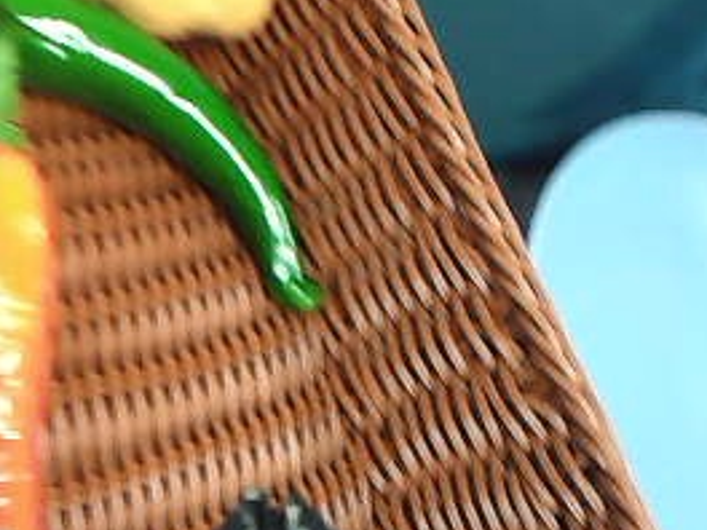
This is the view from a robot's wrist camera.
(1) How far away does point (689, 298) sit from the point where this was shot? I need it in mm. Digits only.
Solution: 432
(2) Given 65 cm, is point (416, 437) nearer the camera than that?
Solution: Yes
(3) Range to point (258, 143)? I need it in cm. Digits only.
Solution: 32
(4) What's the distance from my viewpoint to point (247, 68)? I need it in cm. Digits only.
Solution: 36
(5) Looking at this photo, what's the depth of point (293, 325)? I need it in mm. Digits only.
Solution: 330
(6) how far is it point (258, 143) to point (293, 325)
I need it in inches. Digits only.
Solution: 2
